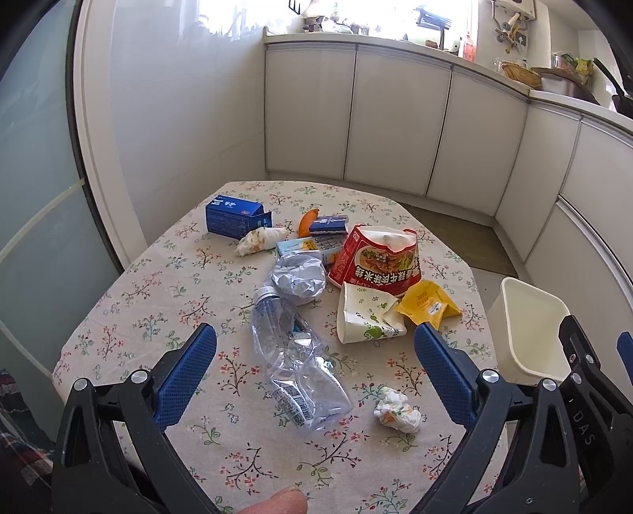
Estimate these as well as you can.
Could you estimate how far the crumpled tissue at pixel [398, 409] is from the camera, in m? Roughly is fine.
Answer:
0.20 metres
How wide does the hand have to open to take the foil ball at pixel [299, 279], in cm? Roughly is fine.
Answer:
7 centimetres
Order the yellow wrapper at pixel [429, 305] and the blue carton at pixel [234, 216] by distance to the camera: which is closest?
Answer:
the yellow wrapper
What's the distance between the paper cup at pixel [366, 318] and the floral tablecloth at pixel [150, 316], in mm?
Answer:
299 millimetres
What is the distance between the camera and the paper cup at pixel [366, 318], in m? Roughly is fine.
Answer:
0.28 metres
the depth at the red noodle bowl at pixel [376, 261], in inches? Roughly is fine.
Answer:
12 inches
